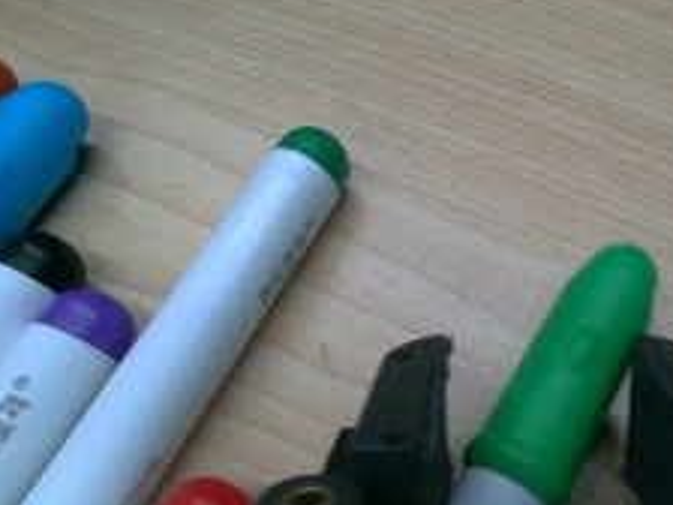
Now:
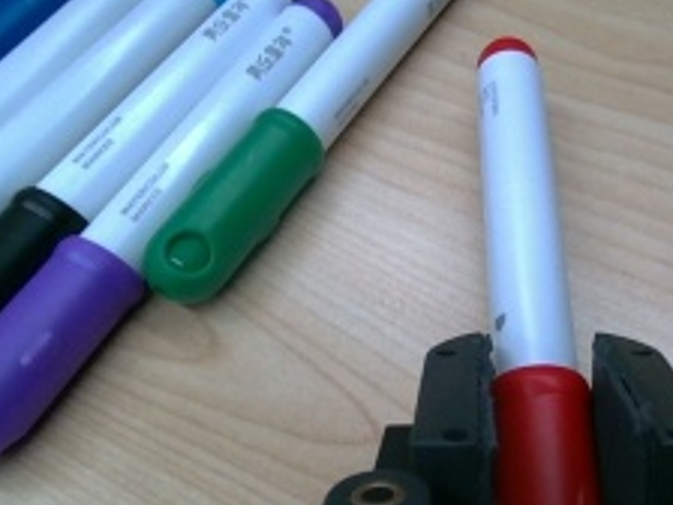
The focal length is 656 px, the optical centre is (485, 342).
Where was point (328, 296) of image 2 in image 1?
out of view
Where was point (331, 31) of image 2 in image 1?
[109, 359]
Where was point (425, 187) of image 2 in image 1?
out of view
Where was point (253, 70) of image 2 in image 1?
out of view
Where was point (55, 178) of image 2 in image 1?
out of view
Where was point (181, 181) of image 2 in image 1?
out of view
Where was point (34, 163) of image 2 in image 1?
out of view
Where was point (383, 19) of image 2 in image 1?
[179, 344]
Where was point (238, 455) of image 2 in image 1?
out of view
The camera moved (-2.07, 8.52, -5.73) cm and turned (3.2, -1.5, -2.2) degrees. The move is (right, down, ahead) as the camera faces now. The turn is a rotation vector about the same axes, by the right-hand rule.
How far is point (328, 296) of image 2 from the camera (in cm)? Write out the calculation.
Same point in image 1: out of view, so can't triangulate
Depth ≈ 14.3 cm
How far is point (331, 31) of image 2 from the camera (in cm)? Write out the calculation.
Same point in image 1: (109, 359)
Lens distortion: small
Corrected for the turn = (109, 359) rotated by (-3.2, 1.5, 2.2) degrees = (130, 381)
Parallax in y = 381 - 31 = 350 px
Pixels from centre = 381 - 342 = 39 px
Depth = (focal length × move down - pixels from centre × move ahead) / parallax = (656 × 8.52 - 39 × (-5.73)) / 350 = (5589.12 - (-223.47)) / 350 = 5812.59 / 350 = 16.6 cm
